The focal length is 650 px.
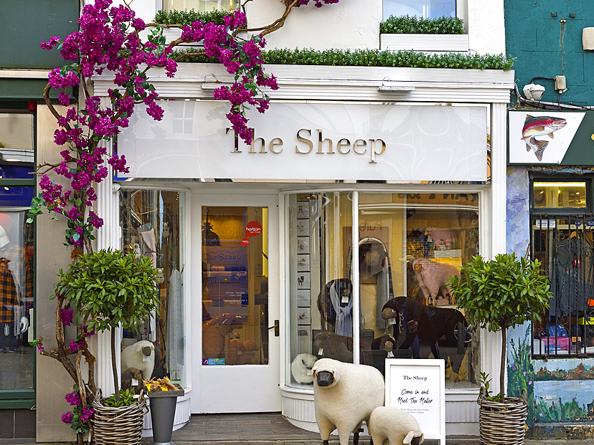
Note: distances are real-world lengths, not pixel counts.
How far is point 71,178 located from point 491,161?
4327mm

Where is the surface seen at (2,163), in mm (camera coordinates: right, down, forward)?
(-3053, -617, 6848)

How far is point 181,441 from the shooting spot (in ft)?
21.7

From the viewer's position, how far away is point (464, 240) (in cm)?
711

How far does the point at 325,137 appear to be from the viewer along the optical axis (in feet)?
22.3

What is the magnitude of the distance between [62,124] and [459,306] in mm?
4359

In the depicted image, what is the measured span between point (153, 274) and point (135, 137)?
141cm

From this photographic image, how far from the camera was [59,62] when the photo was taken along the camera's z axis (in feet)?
21.9

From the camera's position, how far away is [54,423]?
6570 millimetres

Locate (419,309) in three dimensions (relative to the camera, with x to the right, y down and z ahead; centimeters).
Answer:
(134, 96, 708)

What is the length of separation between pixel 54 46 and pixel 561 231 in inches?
222

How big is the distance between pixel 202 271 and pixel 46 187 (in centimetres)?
204

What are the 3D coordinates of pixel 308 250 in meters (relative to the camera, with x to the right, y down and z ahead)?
(0.13, 0.31, 7.29)

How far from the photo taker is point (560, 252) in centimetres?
707

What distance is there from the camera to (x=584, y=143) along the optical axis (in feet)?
22.6

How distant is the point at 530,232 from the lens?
276 inches

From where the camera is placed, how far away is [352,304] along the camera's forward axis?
277 inches

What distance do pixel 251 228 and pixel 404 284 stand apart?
1867 millimetres
